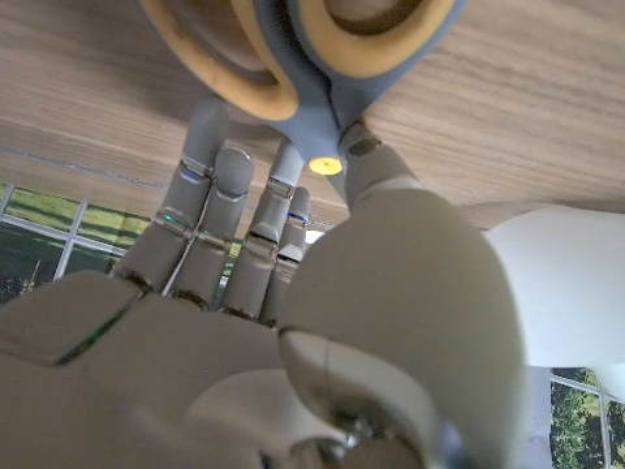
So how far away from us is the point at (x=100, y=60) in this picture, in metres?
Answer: The camera is 0.12 m from the point at (x=100, y=60).
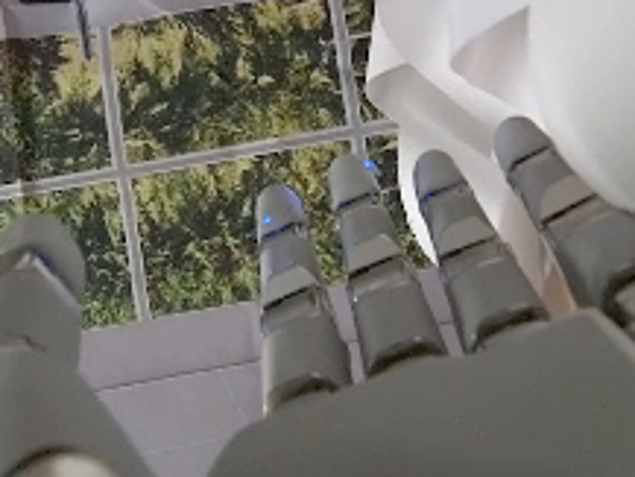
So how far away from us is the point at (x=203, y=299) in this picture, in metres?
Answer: The camera is 0.56 m from the point at (x=203, y=299).
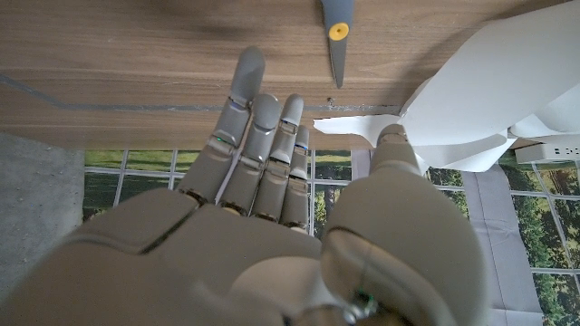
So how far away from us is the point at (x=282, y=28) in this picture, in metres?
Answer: The camera is 0.18 m from the point at (x=282, y=28).
